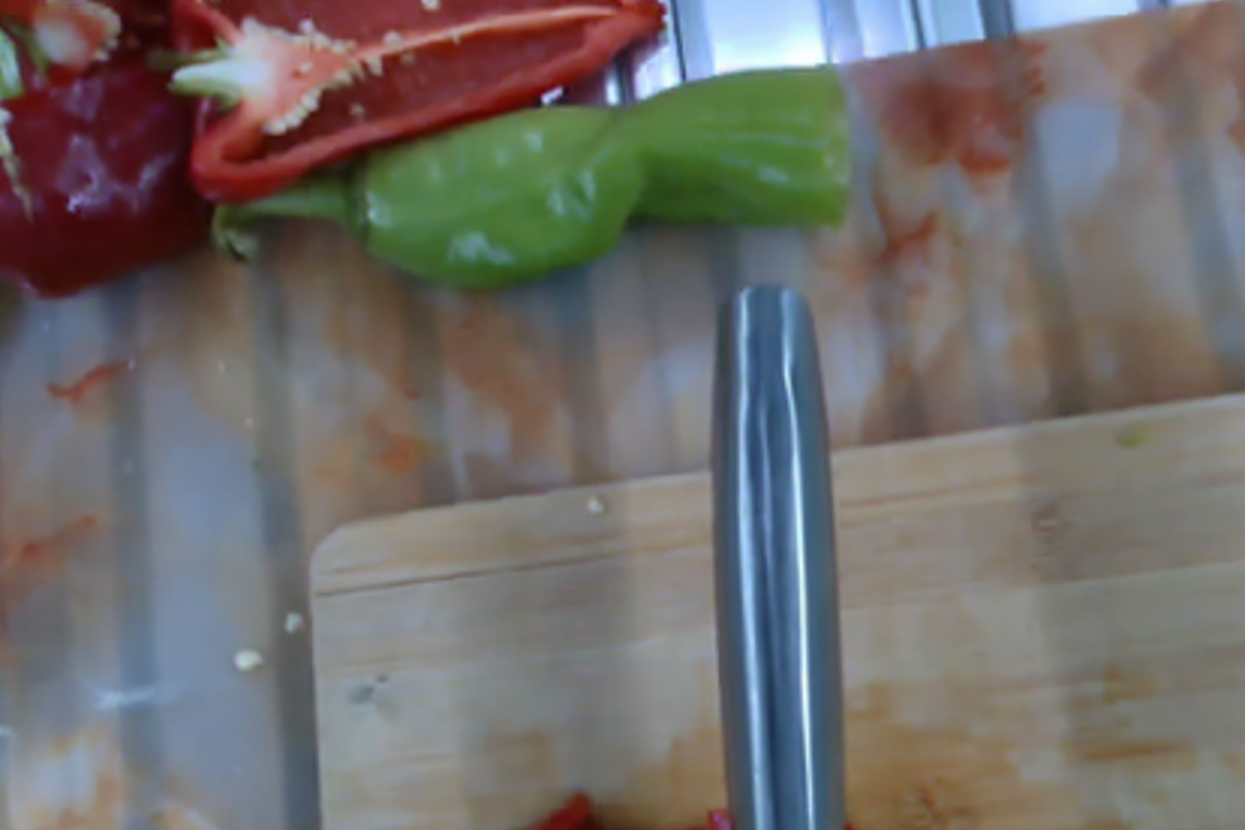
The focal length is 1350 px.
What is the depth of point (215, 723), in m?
0.340
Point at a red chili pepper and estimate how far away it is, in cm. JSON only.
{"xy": [64, 205], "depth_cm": 33.0}
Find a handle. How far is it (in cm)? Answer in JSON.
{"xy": [780, 681], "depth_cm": 15.9}
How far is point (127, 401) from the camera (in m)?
0.359
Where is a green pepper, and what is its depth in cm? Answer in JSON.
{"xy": [494, 202], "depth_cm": 33.0}
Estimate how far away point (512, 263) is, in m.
0.336
